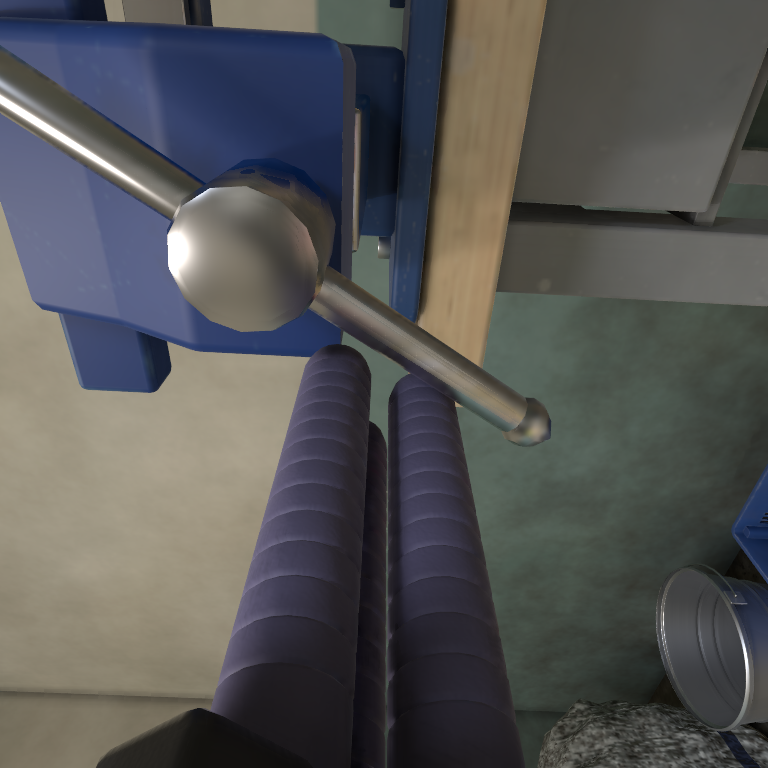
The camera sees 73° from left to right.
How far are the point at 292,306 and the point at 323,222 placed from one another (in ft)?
0.063

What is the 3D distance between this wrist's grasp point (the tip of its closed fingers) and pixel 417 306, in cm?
12.4

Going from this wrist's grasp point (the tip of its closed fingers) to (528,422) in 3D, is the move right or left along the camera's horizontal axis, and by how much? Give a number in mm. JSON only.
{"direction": "right", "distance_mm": 37}

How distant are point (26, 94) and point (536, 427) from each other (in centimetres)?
11.9

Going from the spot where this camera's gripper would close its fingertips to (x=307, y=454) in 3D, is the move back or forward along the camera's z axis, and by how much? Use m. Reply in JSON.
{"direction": "back", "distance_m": 0.050}

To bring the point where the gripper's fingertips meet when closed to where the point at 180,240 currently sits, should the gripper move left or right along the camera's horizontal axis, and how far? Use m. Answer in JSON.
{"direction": "left", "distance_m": 0.034}

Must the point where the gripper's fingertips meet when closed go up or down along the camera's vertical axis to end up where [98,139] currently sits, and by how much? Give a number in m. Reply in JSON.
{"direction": "up", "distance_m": 0.046}

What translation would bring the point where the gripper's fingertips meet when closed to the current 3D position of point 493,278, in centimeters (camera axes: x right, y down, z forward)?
(5.6, -5.4, 11.2)

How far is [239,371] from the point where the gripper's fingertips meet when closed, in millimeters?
904

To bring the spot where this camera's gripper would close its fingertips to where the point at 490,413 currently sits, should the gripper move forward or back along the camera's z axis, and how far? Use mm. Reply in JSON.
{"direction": "back", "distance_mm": 19}

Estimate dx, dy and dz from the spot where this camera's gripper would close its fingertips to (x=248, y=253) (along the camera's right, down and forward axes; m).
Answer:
(-0.022, -0.027, -0.046)

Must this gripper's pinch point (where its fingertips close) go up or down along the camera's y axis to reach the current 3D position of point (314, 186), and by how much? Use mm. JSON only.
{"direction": "up", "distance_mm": 45}

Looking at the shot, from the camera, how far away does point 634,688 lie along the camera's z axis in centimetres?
157.1

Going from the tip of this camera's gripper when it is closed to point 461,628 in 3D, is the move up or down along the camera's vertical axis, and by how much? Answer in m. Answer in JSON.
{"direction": "down", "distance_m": 0.031}

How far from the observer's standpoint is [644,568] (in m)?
1.288

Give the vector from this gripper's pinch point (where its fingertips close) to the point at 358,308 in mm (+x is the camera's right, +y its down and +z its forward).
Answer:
(-2, -18, -32)

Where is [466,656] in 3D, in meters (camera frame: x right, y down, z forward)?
(0.011, 0.036, 0.068)

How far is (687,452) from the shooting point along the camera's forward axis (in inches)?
43.15

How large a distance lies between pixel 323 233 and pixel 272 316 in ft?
0.063

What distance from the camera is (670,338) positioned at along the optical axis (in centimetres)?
95.7
